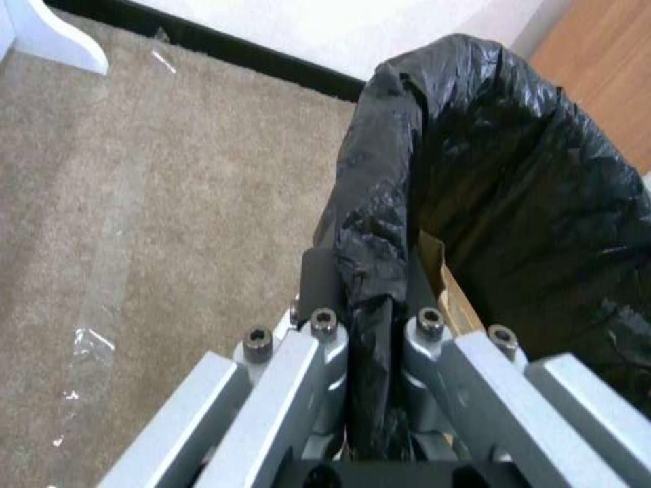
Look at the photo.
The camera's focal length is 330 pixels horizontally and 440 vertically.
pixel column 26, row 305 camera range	43 centimeters
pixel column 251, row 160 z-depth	66 centimeters
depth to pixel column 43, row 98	56 centimeters
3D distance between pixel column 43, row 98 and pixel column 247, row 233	38 centimeters
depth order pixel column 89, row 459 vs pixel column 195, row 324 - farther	Pixel column 195, row 324
